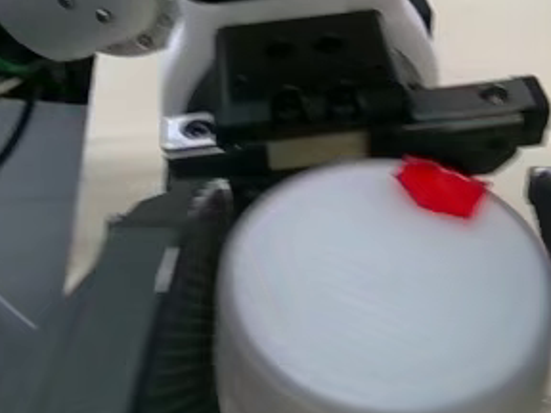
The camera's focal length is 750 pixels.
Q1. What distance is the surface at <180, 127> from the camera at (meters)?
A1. 0.135 m.

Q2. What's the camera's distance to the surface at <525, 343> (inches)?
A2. 3.1 in.

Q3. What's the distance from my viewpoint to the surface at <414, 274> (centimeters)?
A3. 8.6 cm.

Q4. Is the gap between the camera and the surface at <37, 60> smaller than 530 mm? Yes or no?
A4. Yes.

